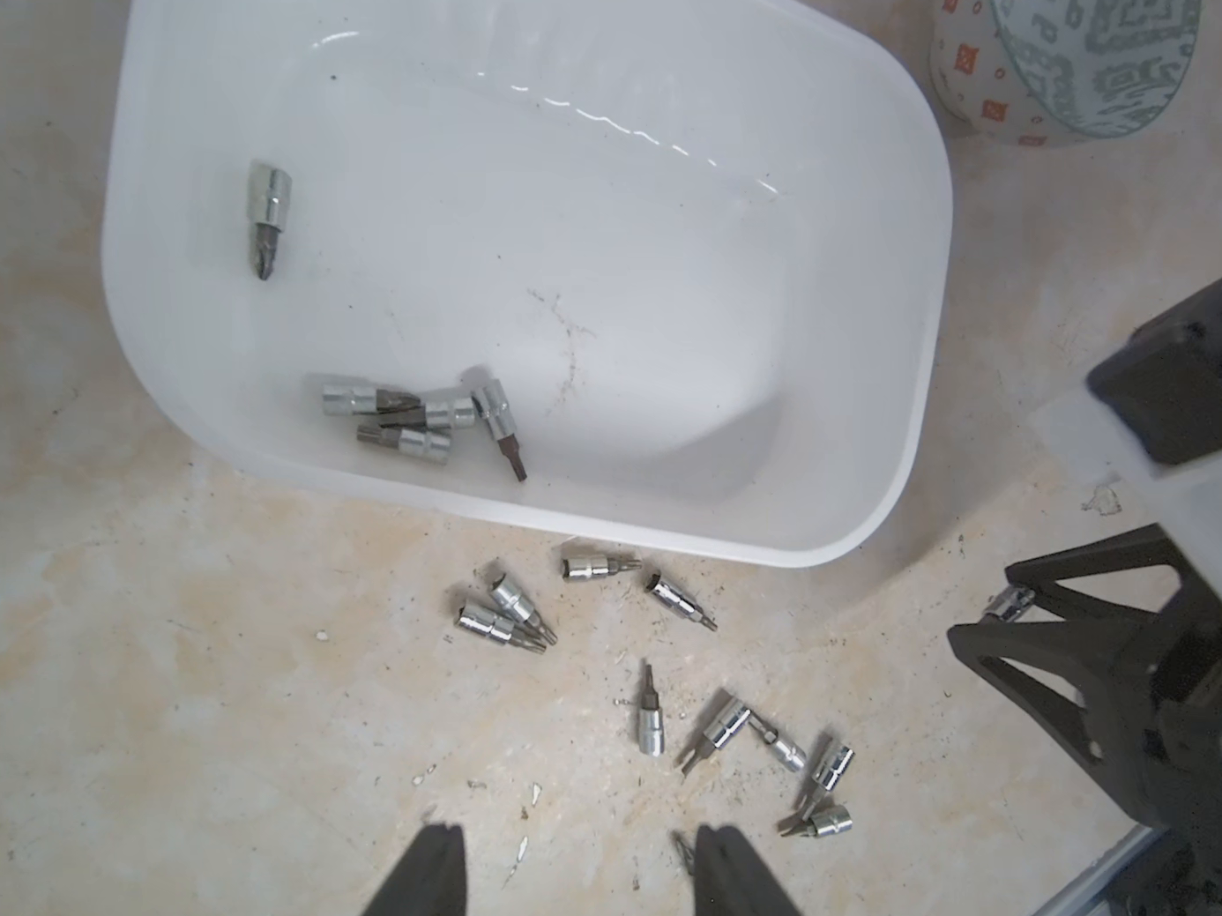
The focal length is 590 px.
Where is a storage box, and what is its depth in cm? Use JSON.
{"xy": [612, 267], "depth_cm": 23.7}
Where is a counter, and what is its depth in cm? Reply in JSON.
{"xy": [63, 681], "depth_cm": 19.4}
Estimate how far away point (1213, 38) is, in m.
0.333
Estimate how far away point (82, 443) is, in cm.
19.3
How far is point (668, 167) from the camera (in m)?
0.242
